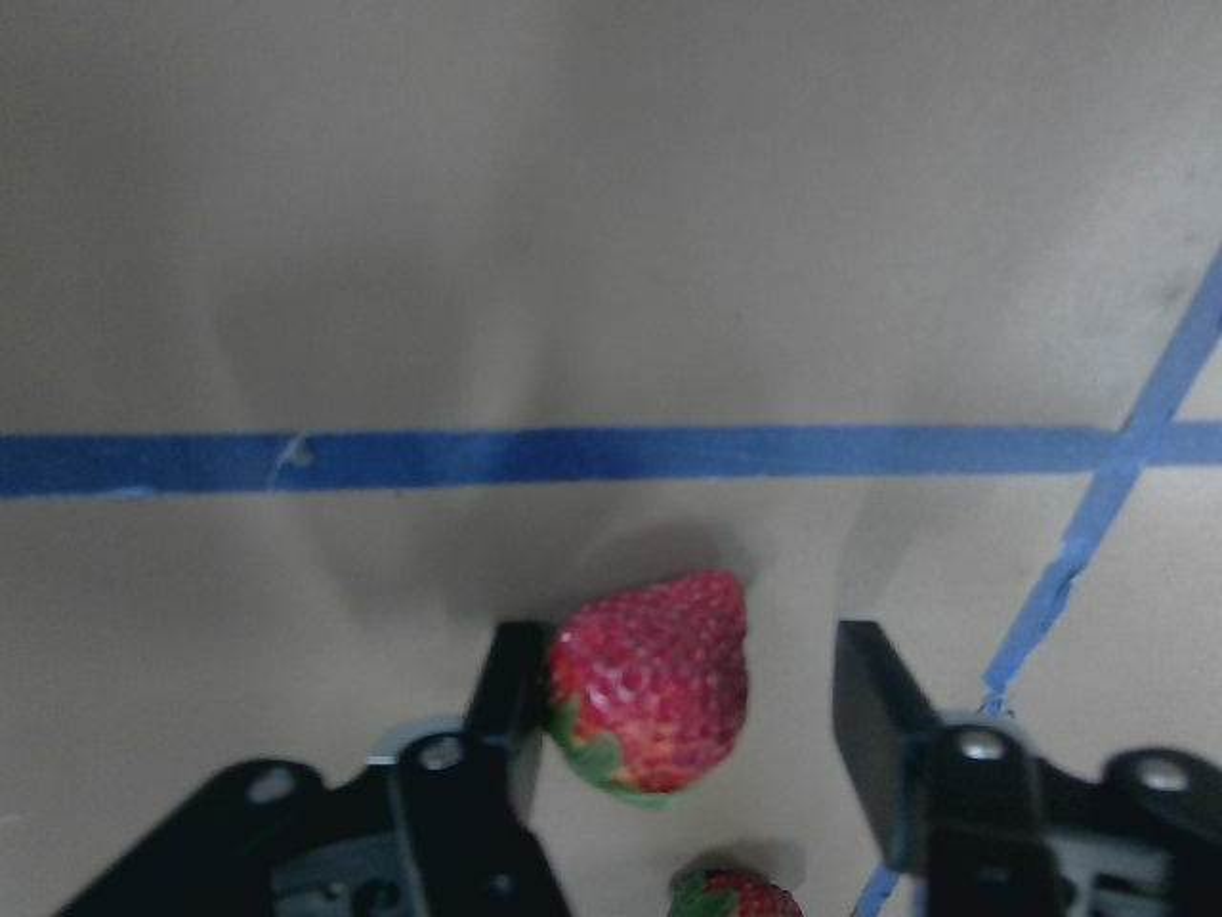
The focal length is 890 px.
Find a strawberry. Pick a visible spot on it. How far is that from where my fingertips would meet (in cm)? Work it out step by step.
Where the fingertips would meet: at (690, 673), depth ≈ 15.9 cm
Strawberry: at (646, 663), depth ≈ 12.9 cm
Forward = object depth − fingertip depth = 12.9 − 15.9 = -3.0 cm
Right of the fingertips ≈ -0.8 cm
Down from the fingertips ≈ -0.9 cm
Straight-line distance = √(forward² + right² + down²) = √((-3.0)² + (-0.8)² + (-0.9)²) = 3.2 cm
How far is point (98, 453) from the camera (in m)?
0.11
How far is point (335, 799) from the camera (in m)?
0.10
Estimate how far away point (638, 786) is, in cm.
13.1
